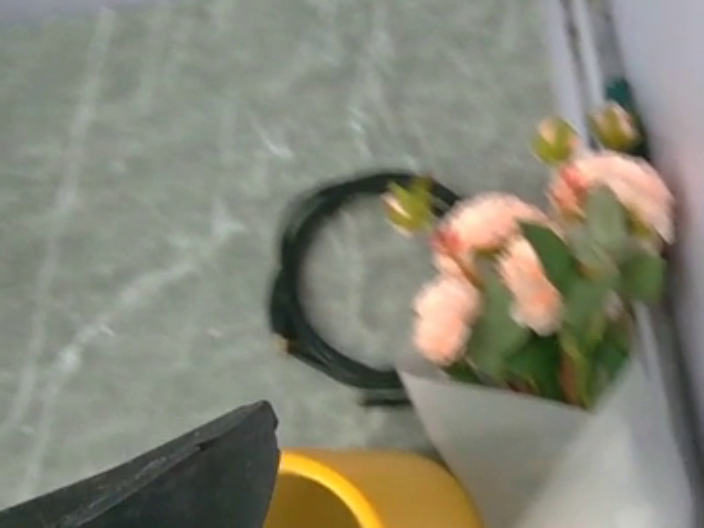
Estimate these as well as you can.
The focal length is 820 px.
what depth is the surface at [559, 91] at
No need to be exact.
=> Approximately 60 cm.
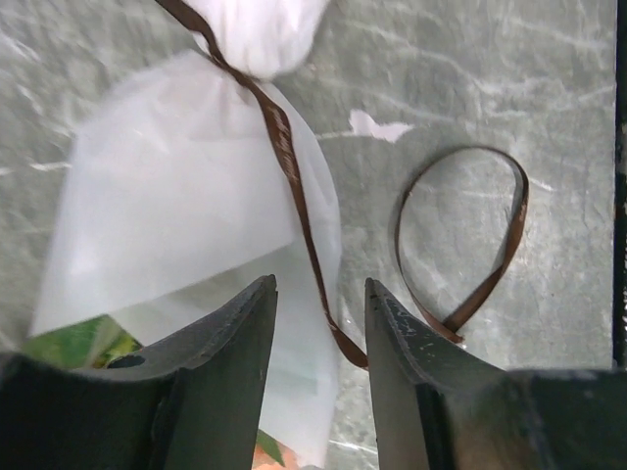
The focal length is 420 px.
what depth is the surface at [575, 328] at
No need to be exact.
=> Approximately 23 cm.
